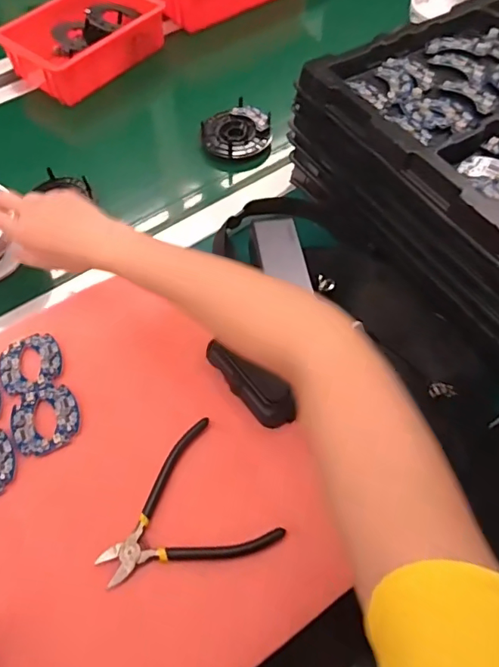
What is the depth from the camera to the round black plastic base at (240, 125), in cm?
70.0
